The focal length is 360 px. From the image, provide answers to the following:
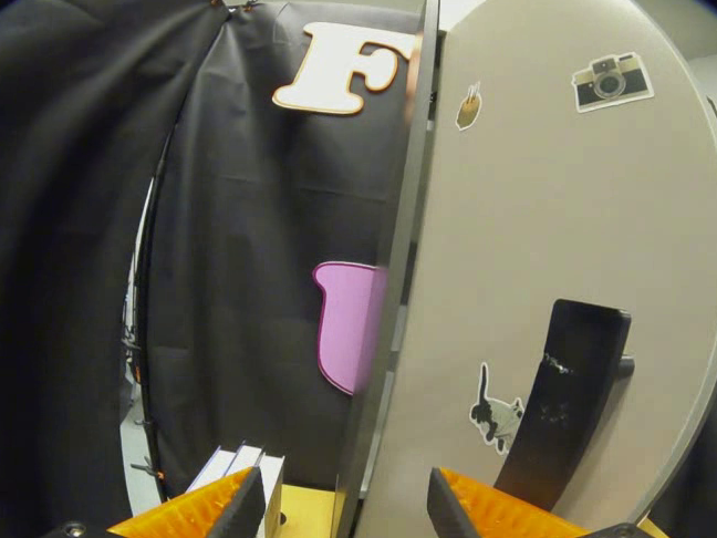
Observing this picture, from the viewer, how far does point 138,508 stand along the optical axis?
51.2cm

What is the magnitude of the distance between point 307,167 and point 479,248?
50.6 cm

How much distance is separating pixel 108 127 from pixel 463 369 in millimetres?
635

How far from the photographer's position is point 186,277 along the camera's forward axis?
59.9 centimetres

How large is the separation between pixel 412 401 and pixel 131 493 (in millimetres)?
749

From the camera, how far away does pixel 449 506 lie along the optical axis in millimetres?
94

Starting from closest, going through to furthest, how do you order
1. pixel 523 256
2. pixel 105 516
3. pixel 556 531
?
pixel 556 531 < pixel 523 256 < pixel 105 516

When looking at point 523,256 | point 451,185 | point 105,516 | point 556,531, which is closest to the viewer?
point 556,531

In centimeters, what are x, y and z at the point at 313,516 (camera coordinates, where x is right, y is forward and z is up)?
(-9.0, 54.3, -55.9)

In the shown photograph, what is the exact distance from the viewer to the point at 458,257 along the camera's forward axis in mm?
233

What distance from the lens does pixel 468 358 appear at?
0.654 feet

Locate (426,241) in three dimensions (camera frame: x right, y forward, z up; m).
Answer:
(0.055, 0.284, 0.026)

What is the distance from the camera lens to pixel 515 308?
17.0 centimetres

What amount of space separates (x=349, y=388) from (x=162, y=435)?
0.411 m

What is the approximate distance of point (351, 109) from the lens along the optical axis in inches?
24.63

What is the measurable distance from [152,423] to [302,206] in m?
0.574

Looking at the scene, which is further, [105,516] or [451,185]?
[105,516]

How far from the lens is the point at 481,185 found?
21.7 cm

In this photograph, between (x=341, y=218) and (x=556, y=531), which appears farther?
(x=341, y=218)

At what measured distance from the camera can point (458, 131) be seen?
0.838 ft

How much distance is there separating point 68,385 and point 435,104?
2.245 feet

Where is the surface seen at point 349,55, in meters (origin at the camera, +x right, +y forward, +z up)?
(-0.017, 0.630, 0.525)

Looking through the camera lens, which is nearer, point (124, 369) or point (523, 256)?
point (523, 256)
